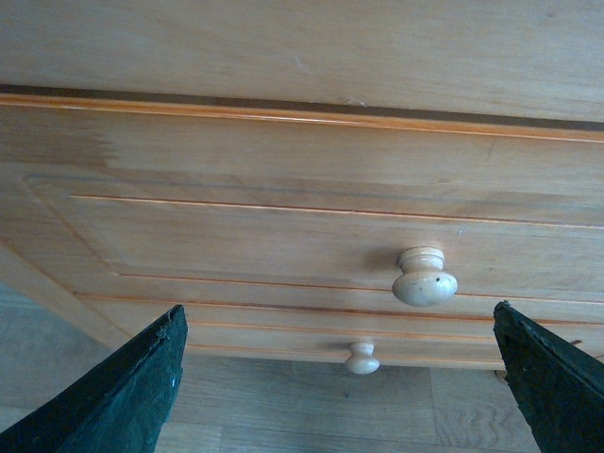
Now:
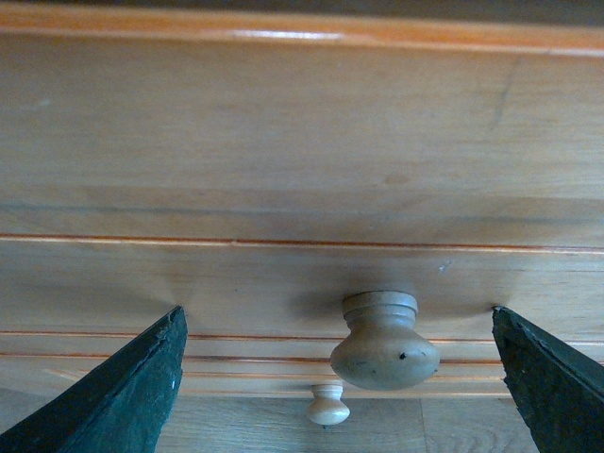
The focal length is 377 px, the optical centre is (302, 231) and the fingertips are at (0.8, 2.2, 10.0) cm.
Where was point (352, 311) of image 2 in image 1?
[405, 258]
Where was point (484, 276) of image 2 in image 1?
[484, 237]
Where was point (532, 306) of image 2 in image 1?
[515, 262]
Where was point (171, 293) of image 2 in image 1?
[298, 245]
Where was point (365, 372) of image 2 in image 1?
[416, 289]
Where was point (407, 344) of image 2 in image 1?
[440, 274]
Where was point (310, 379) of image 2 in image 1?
[352, 335]
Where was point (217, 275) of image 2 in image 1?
[333, 232]
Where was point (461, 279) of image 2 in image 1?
[471, 240]
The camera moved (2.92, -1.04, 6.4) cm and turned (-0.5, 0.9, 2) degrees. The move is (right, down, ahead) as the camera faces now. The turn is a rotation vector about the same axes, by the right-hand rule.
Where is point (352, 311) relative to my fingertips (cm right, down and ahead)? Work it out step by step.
In image 1: (405, 258)
Lens distortion: small
Corrected for the turn = (405, 258) rotated by (0.5, -0.9, -2) degrees = (399, 251)
Disparity in y = 251 − 311 = -60 px
Pixels from centre = 251 − 231 = 20 px
Depth = (focal length × move down − pixels from centre × move ahead) ÷ disparity = (377 × (-1.04) − 20 × 6.4) ÷ (-60) = (-392.08 − 128) ÷ (-60) = -520.08 ÷ (-60) = 8.7 cm
Right of the camera = (x − centre x) × depth ÷ focal length = (352 − 302) × 8.7 ÷ 377 = 1.2 cm
Down from the camera = (y − centre y) × depth ÷ focal length = (311 − 231) × 8.7 ÷ 377 = 1.8 cm
From the fingertips = (right, down, depth) − fingertips = (1.2, 1.8, 8.7) − (0.8, 2.2, 10.0) = (0.4, -0.4, -1.3) cm
Between the fingers? maybe
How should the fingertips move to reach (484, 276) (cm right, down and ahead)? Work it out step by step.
In image 1: (484, 237)
Lens distortion: small
Corrected for the turn = (484, 237) rotated by (0.5, -0.9, -2) degrees = (477, 227)
Disparity in y = 227 − 276 = -49 px
Pixels from centre = 227 − 231 = -4 px
Depth = (focal length × move down − pixels from centre × move ahead) ÷ disparity = (377 × (-1.04) − (-4) × 6.4) ÷ (-49) = (-392.08 − (-25.6)) ÷ (-49) = -366.48 ÷ (-49) = 7.5 cm
Right of the camera = (x − centre x) × depth ÷ focal length = (484 − 302) × 7.5 ÷ 377 = 3.6 cm
Down from the camera = (y − centre y) × depth ÷ focal length = (276 − 231) × 7.5 ÷ 377 = 0.9 cm
From the fingertips = (right, down, depth) − fingertips = (3.6, 0.9, 7.5) − (0.8, 2.2, 10.0) = (2.8, -1.3, -2.5) cm
Between the fingers? no
